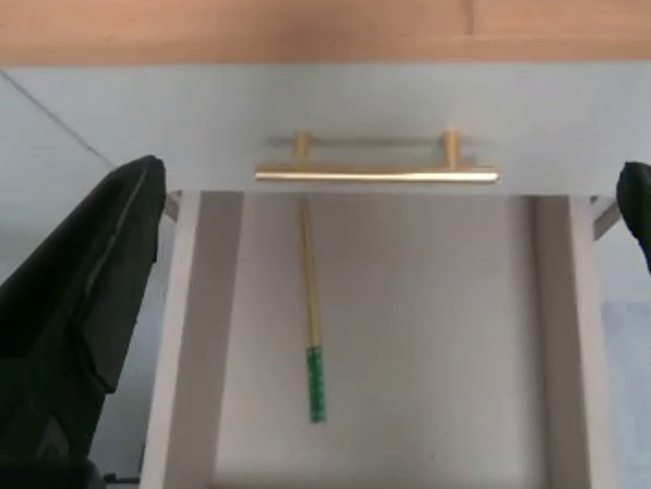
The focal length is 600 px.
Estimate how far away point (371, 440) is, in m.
0.584
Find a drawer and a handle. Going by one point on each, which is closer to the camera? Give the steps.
Drawer: at (461, 427), depth: about 57.4 cm
Handle: at (447, 174), depth: about 34.7 cm
Depths: 34.7 < 57.4
Closer to the camera: handle
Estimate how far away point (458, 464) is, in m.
0.568
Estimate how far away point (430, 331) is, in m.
0.596
